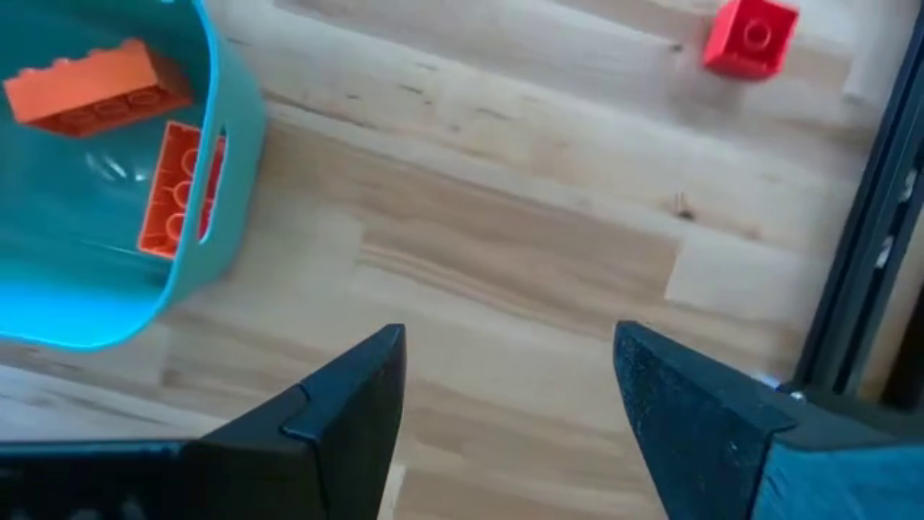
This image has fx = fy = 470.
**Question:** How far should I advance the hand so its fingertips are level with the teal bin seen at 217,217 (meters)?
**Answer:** 0.101 meters

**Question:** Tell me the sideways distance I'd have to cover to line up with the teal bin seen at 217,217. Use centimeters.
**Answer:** left by 12.1 centimeters

